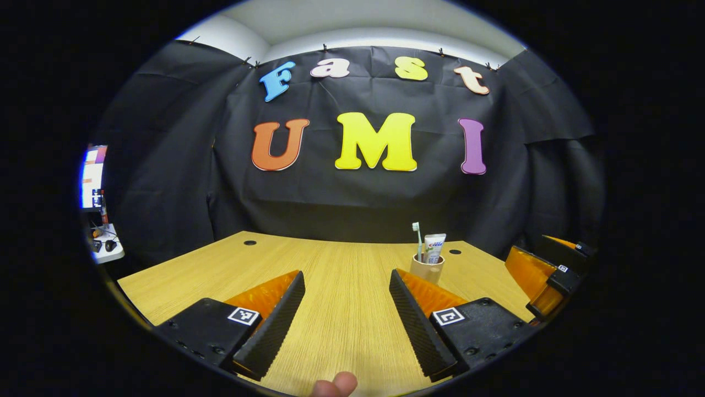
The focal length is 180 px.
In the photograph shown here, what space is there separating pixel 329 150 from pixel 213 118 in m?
0.552

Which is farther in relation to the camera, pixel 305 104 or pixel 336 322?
pixel 305 104

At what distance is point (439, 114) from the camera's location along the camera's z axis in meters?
0.510

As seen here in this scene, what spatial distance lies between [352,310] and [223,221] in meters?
0.673

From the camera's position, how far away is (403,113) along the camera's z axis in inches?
20.97

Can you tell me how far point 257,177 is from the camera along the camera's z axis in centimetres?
58.3

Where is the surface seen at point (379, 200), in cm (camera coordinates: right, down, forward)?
(9.7, -1.2, 56.9)

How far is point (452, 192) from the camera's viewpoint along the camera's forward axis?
0.506 meters

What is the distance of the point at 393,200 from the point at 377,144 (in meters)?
0.220

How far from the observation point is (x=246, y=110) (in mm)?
544

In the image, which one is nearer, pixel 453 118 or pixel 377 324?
pixel 377 324

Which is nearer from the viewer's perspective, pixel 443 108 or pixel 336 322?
pixel 336 322

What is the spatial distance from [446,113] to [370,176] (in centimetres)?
40.3

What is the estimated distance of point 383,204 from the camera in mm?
567

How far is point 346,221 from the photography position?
0.583 m

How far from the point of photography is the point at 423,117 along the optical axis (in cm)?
52.4

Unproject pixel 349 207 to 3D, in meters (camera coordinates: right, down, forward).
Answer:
(-0.002, 0.013, 0.575)
